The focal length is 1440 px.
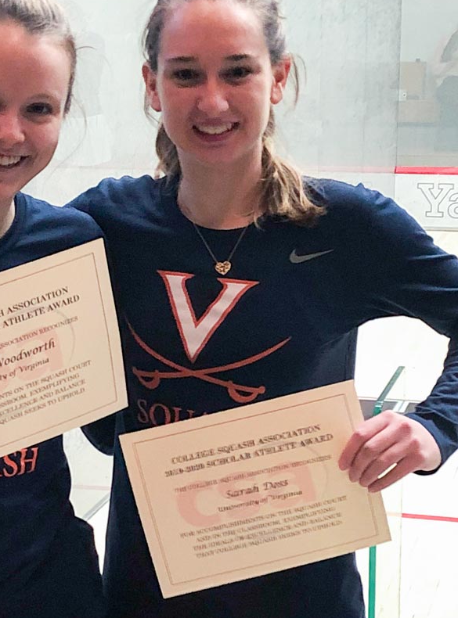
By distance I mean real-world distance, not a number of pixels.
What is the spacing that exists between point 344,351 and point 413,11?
23.9 feet

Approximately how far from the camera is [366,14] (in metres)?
7.53

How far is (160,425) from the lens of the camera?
4.50 ft

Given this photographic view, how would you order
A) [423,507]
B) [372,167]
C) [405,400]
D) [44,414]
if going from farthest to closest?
1. [372,167]
2. [423,507]
3. [405,400]
4. [44,414]

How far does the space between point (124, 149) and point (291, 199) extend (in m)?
2.55

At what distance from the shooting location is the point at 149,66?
1.42 metres

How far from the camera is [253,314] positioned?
4.48ft

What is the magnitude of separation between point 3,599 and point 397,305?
47cm

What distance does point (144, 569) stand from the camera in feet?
4.62

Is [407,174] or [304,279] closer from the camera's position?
[304,279]

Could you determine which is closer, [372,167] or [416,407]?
[416,407]

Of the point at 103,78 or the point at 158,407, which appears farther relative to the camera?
the point at 103,78

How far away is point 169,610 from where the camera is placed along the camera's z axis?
140 centimetres

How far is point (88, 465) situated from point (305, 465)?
2159 mm

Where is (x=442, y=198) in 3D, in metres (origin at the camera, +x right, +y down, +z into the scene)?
(1.25, -0.65, 8.58)

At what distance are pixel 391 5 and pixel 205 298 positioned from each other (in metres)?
7.02

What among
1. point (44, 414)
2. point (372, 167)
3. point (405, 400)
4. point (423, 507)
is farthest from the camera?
point (372, 167)

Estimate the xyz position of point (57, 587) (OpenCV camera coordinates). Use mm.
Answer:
(-161, 261, 1333)

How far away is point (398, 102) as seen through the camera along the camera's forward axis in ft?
28.4

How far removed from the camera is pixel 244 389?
1369 millimetres

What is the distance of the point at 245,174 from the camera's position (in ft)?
4.63

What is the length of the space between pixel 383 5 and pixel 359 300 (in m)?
6.74

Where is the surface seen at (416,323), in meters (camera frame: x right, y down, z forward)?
(0.44, 0.04, 3.43)
